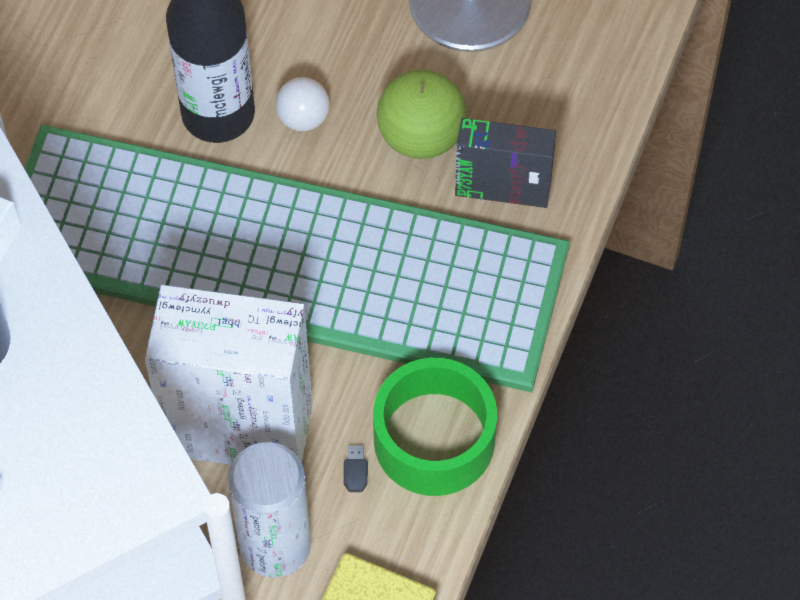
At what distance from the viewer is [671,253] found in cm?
261.3

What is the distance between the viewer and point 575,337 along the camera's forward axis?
2.608m

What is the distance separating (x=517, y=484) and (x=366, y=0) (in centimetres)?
67.6

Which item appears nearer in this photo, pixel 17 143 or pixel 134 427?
pixel 134 427

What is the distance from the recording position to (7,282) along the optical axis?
159.3 centimetres

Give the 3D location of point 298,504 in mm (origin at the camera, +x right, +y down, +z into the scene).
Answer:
(-71, 142, 1710)

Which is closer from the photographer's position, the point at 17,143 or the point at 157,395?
the point at 157,395

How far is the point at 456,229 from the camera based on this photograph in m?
1.921

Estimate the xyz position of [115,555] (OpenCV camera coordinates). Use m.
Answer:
(-0.174, 0.157, 1.507)

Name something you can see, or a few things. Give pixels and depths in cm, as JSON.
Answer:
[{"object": "can", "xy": [270, 509], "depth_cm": 169.2}, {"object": "plug", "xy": [355, 470], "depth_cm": 183.7}]

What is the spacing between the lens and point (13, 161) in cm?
163.4

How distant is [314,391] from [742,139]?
3.220ft

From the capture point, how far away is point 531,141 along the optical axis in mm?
1883

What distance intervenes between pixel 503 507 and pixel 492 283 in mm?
661

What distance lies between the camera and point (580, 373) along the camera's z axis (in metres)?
2.589

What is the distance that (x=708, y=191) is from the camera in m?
2.688

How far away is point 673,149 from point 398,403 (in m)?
0.670
